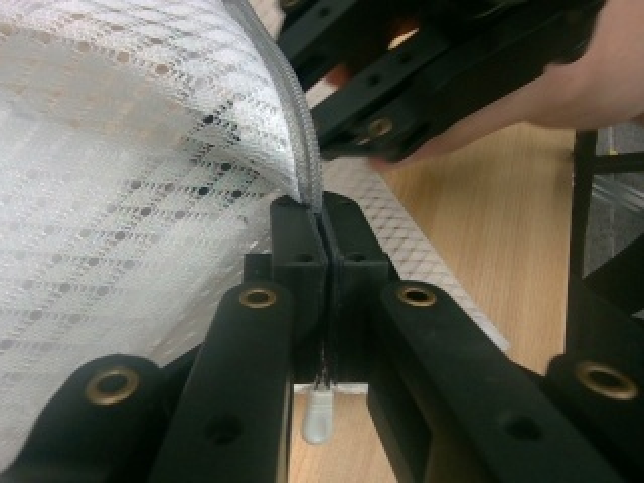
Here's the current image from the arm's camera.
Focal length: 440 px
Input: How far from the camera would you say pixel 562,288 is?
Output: Approx. 0.250 m
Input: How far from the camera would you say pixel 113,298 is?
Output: Approx. 0.160 m
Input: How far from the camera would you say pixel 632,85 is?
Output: Approx. 0.165 m
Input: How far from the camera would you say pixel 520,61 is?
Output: Approx. 0.128 m
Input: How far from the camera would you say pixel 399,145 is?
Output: Approx. 0.142 m
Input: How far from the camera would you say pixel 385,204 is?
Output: Approx. 0.236 m
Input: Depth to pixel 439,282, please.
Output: Approx. 0.226 m
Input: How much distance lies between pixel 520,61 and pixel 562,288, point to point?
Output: Approx. 0.162 m
